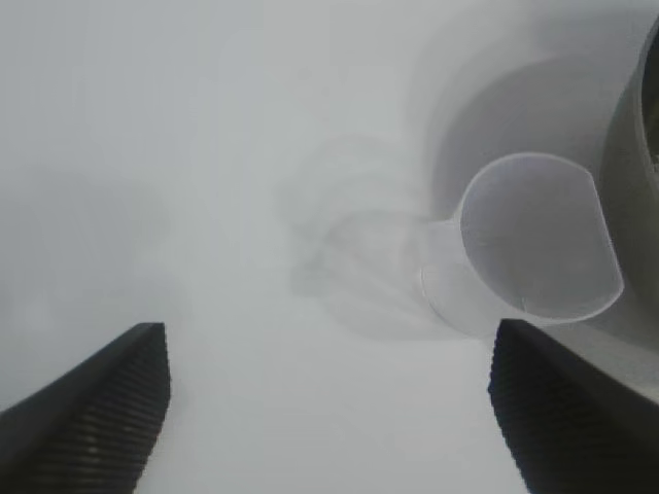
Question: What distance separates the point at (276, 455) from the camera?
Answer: 269 mm.

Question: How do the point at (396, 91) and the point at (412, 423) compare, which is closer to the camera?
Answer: The point at (412, 423).

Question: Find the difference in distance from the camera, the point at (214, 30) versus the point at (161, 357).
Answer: 224 mm.

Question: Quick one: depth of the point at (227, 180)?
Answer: 312 mm.

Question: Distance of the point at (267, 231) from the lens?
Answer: 304 mm.

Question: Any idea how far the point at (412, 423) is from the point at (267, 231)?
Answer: 130 mm.

